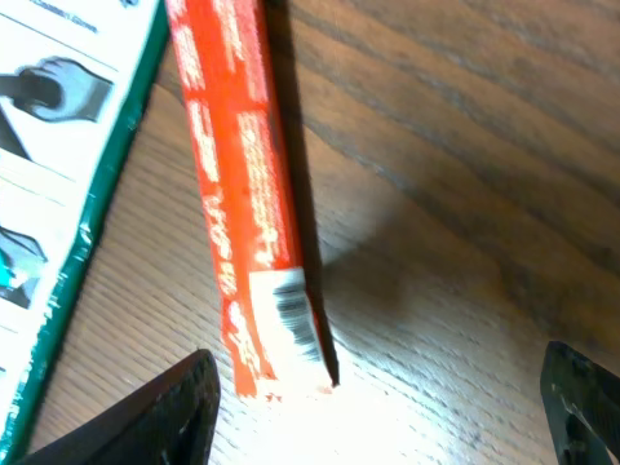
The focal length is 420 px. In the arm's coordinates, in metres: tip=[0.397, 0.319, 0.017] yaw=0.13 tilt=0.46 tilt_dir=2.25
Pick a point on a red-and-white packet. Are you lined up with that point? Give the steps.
Red-and-white packet: pixel (218, 32)
Going straight down, the gripper lands at: (394, 350)
Error right in the picture ≈ -0.043 m
Error up in the picture ≈ 0.085 m
Picture right, in the arm's axes = (cos(yaw), sin(yaw)) = (cos(0.13), sin(0.13)) = (0.992, 0.130)
Picture up, in the arm's axes = (-sin(yaw), cos(yaw)) = (-0.130, 0.992)
Move = error right × picture right + error up × picture up = -0.043 × (0.992, 0.130) + 0.085 × (-0.130, 0.992) = (-0.054, 0.079) m
New position = tip + move = (0.397, 0.319) + (-0.054, 0.079) = (0.343, 0.398) m
Distance to move = √((-0.054)² + 0.079²) = 0.096 m
Lined up (within 0.02 m)? 0.096 ≥ 0.02, so no
